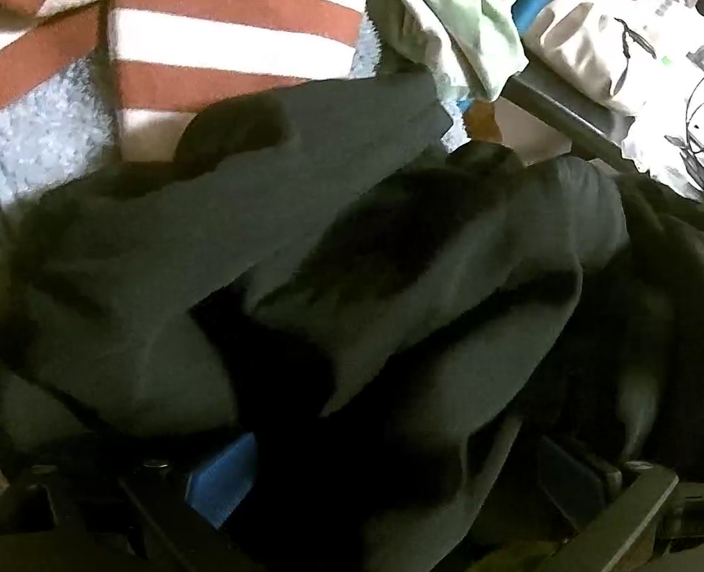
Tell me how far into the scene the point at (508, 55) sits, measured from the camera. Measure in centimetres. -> 27.8
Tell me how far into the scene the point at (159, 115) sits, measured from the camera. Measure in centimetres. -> 16.2
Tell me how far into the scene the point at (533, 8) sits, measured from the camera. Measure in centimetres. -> 41.5
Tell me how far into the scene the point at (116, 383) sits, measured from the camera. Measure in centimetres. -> 10.0
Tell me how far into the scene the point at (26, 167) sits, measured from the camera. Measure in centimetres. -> 14.5
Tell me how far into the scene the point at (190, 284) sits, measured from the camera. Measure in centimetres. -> 10.4
